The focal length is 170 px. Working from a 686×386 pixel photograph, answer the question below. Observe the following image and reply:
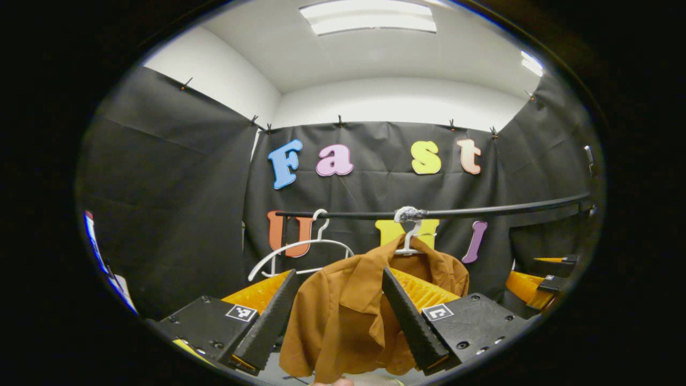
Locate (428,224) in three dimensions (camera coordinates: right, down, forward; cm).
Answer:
(41.7, 15.9, 73.7)

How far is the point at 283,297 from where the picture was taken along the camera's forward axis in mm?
99

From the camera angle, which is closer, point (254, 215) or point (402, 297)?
point (402, 297)

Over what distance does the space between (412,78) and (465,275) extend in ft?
7.645

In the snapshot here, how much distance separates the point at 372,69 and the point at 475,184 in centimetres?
206.2

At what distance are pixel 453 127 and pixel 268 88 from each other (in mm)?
2310

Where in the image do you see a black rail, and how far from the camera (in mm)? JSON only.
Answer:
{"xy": [482, 210], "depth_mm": 208}

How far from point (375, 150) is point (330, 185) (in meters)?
0.325

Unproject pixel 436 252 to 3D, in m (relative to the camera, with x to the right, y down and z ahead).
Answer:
(0.175, 0.120, 0.265)

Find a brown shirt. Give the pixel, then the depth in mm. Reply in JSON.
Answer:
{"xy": [343, 316], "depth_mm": 228}

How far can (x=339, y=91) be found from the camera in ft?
5.839

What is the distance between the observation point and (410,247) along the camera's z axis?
28.3cm

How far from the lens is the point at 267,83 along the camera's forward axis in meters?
1.754

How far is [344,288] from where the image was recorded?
0.252 metres

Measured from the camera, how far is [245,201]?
90.2 cm

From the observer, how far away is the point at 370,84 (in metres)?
1.725

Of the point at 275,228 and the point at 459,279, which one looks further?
the point at 275,228

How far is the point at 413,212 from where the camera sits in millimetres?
273

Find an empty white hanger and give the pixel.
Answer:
(303, 244)
